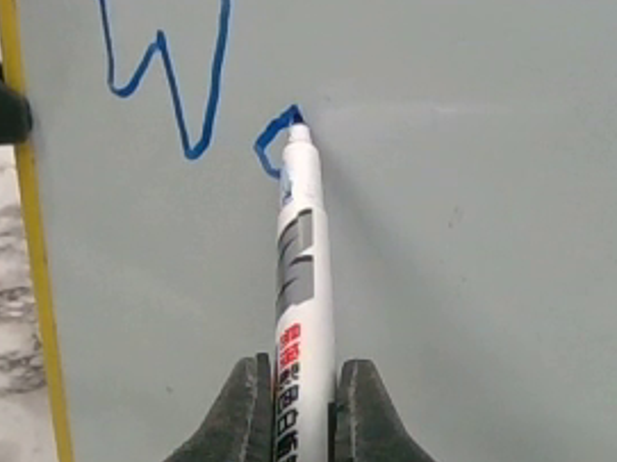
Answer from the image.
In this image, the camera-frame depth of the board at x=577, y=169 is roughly 165mm.
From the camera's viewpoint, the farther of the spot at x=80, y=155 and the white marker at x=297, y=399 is the spot at x=80, y=155.
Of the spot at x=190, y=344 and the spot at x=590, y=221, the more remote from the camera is the spot at x=190, y=344.
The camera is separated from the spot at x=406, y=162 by 185mm.
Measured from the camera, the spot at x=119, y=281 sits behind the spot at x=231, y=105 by 47mm.
